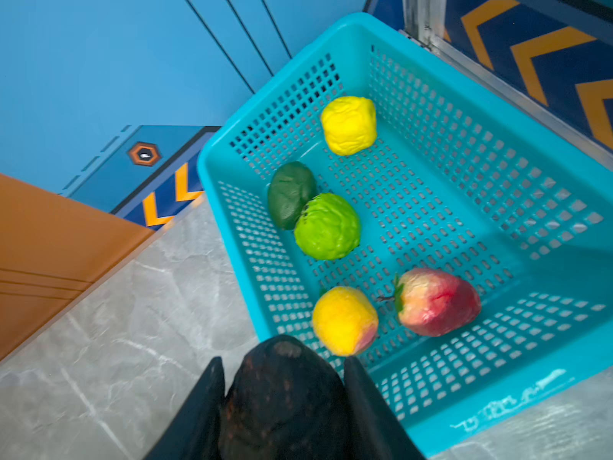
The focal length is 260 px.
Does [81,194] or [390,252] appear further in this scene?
[81,194]

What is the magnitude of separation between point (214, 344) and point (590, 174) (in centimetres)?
40.8

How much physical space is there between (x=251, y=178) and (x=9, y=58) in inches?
11.05

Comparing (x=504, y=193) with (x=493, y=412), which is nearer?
(x=493, y=412)

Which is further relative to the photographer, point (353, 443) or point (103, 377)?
point (103, 377)

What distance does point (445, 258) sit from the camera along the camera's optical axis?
0.939 feet

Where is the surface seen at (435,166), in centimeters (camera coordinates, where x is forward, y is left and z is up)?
(30.5, -14.4, 6.8)

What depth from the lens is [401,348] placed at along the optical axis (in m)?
0.277

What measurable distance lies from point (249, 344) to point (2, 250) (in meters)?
0.447

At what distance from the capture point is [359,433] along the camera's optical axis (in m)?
0.062

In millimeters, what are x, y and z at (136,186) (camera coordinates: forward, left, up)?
(418, 292, 70)

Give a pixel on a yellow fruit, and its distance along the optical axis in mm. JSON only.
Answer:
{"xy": [348, 125], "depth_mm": 308}

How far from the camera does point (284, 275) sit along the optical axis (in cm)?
30.4

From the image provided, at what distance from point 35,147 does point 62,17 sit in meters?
0.163

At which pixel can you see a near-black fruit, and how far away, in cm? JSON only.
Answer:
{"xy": [281, 397], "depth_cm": 6.9}

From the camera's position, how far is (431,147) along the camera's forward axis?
29.3 cm

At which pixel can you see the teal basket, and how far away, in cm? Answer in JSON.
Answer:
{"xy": [523, 397], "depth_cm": 15.8}

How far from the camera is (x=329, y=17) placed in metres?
0.357

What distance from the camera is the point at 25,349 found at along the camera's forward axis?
541mm

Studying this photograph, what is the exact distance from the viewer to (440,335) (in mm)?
242
